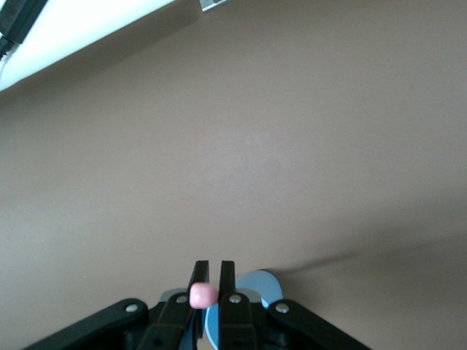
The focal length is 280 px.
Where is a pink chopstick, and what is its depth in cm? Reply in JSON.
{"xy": [203, 294], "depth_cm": 11.7}
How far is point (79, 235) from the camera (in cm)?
47.1
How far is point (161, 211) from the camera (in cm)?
42.5
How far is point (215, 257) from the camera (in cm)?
39.8
